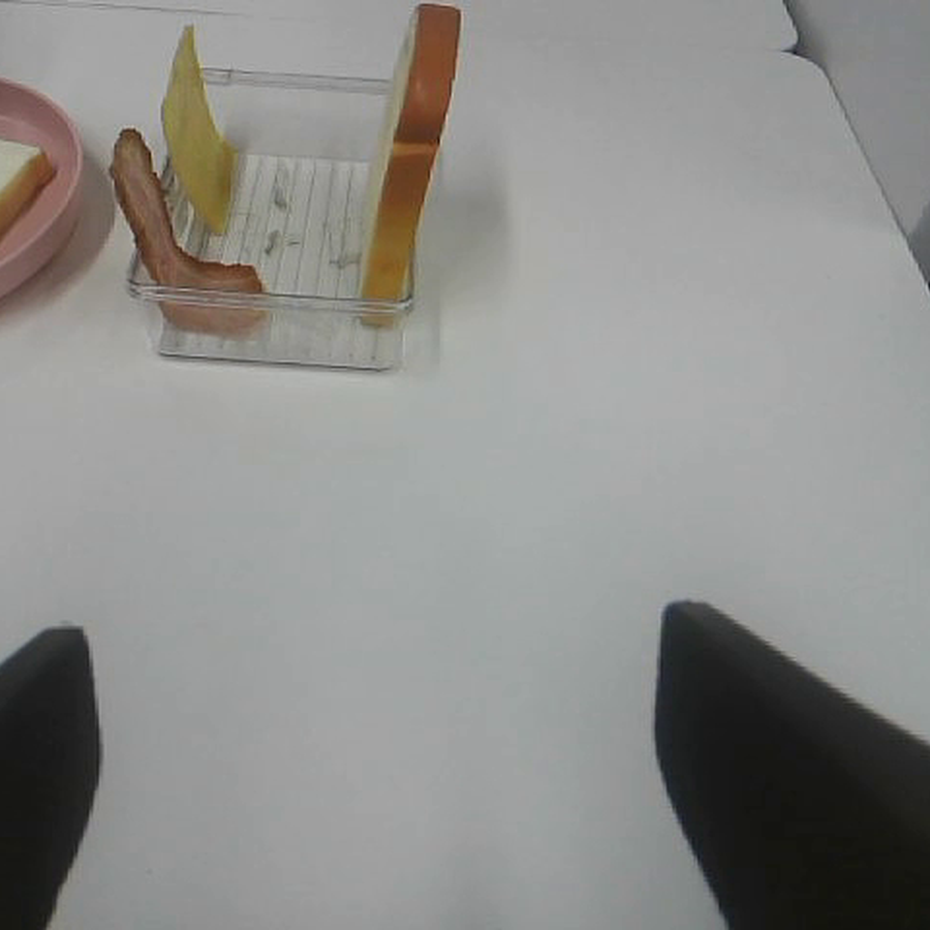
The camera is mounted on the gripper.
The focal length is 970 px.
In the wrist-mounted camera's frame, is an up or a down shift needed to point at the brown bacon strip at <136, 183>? Shift up.
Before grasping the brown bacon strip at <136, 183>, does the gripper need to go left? yes
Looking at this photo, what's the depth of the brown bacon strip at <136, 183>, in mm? Close to 439 mm.
